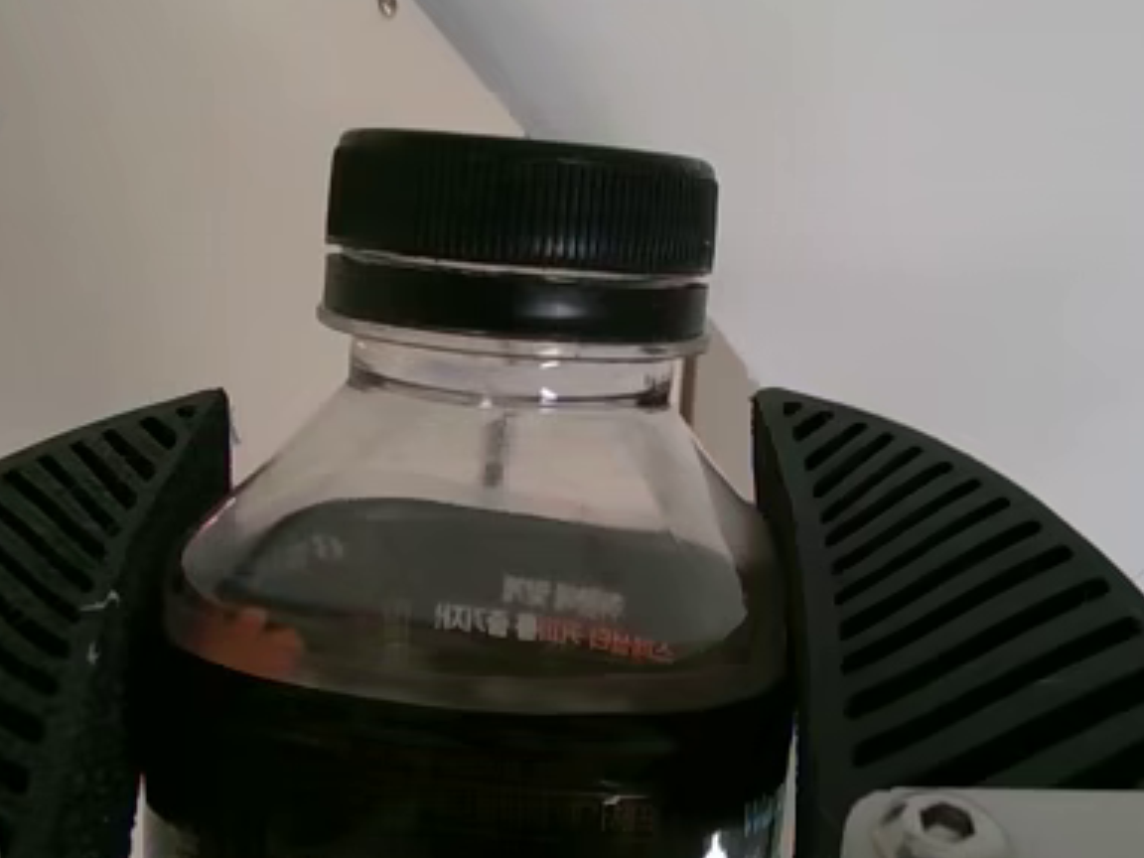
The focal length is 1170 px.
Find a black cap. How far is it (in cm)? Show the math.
Pixel: (534, 239)
Edge pixels: (513, 336), (528, 140)
Apparent size = sqrt((528 - 513)^2 + (336 - 140)^2) = 197 px
Physical size ≈ 1.7 cm
Distance = focal length * physical size / apparent size = 1170 * 1.7 / 197 = 10.1 cm
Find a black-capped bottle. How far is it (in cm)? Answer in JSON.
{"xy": [475, 776], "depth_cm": 8.6}
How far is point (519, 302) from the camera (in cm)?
10.1
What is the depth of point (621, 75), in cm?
64.8
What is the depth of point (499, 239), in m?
0.10
